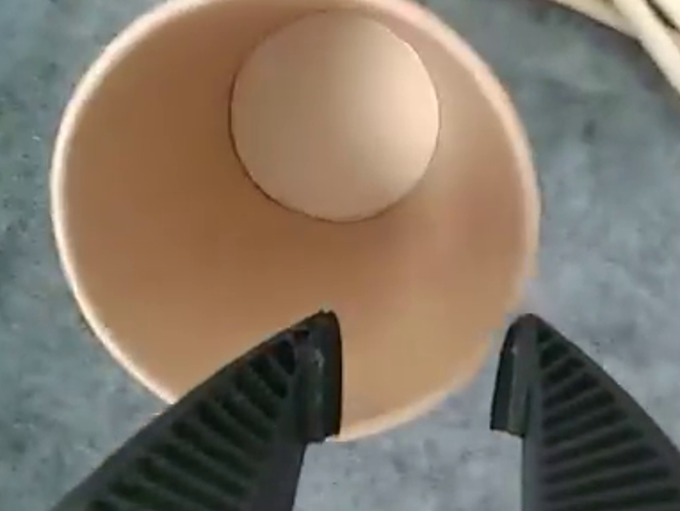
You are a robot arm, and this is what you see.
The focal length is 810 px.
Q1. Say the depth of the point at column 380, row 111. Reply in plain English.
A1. The point at column 380, row 111 has a depth from the camera of 21.3 cm.

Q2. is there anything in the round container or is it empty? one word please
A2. empty

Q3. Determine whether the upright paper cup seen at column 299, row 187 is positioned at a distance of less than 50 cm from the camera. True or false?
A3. true

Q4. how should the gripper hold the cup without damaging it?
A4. grip it gently by the wall so it doesn't get squashed.

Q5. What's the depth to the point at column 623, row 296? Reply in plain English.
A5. The depth of the point at column 623, row 296 is 22.7 cm.

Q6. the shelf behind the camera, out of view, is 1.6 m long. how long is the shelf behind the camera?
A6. it's 1.6 m long.

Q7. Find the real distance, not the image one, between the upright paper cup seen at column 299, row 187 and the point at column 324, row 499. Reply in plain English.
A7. Going straight from the upright paper cup seen at column 299, row 187 to the point at column 324, row 499 covers 10.1 cm.

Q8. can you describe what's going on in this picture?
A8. a black two-fingered gripper is reaching toward a tan cup, seen from above, on a mottled grey surface. some pale, stick-like things poke in at the top right corner.

